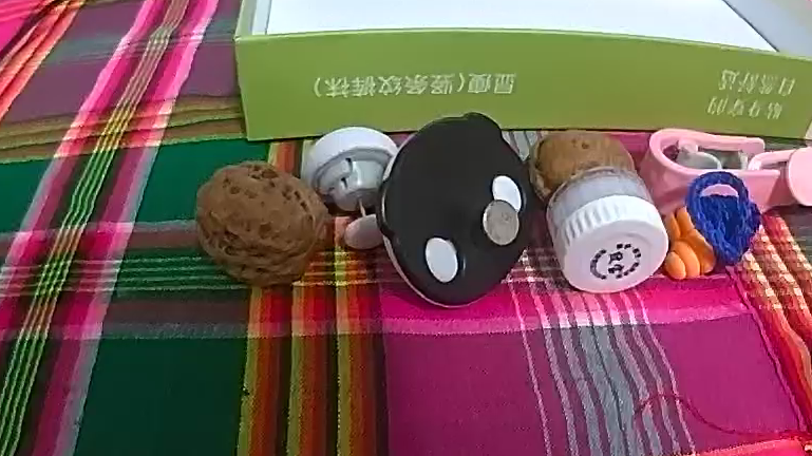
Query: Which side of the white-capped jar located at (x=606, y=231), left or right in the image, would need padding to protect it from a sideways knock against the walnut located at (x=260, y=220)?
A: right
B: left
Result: B: left
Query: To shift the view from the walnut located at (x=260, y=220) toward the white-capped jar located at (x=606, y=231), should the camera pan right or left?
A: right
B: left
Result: A: right
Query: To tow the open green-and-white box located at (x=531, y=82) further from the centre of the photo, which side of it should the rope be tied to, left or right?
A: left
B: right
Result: B: right
